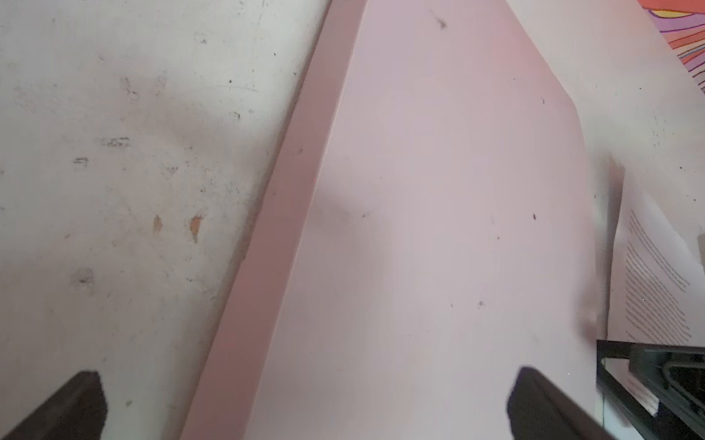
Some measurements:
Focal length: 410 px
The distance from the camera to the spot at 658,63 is 555 millimeters.
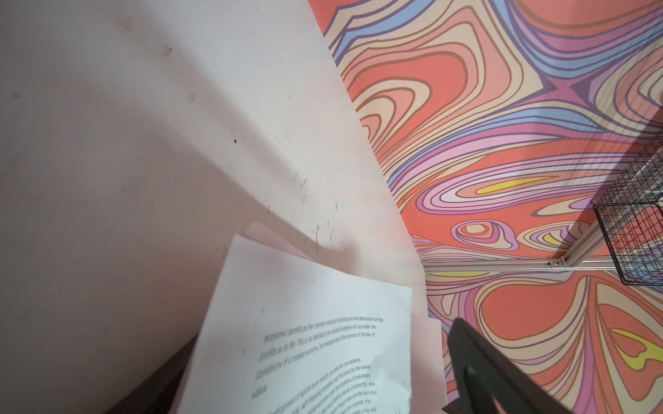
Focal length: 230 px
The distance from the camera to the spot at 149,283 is 81 millimeters.
